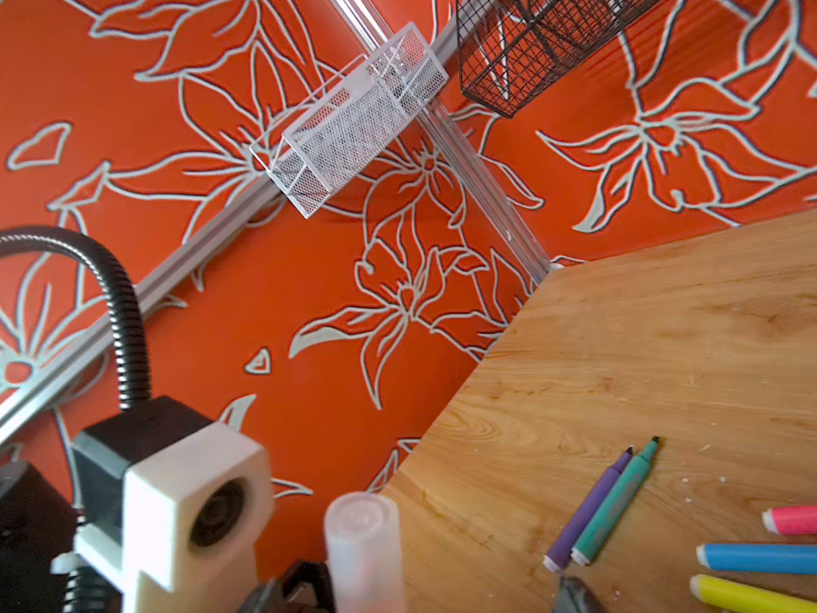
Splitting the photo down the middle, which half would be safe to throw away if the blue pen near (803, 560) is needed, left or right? left
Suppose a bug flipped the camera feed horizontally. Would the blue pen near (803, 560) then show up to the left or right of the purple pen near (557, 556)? left
